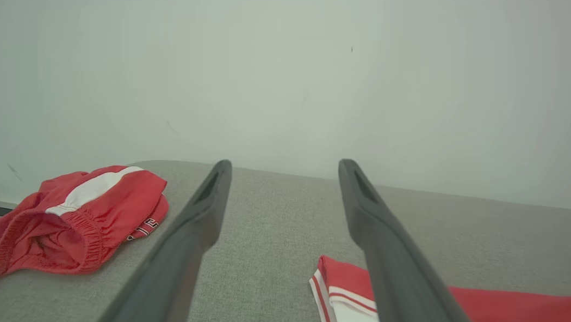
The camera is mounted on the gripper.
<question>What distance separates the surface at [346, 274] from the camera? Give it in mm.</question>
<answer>249</answer>
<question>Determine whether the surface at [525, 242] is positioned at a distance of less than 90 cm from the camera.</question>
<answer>yes</answer>
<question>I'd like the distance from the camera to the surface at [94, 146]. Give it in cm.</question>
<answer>66.5</answer>
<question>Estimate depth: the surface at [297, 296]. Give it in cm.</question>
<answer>25.5</answer>
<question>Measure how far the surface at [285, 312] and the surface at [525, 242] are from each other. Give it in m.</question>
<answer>0.381</answer>
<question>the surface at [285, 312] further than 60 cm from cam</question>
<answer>no</answer>
